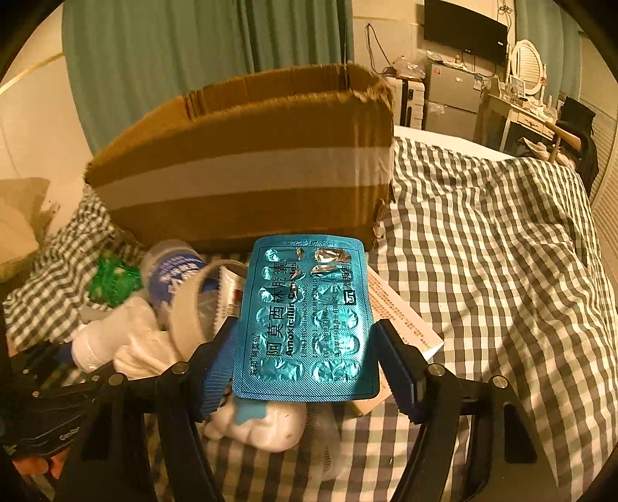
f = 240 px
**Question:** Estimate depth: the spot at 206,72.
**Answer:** 44.2 inches.

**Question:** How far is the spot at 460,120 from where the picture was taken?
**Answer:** 46.6 inches.

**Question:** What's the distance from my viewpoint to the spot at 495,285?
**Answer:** 7.2 inches.

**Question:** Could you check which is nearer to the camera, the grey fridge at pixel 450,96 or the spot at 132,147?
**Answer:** The spot at 132,147.

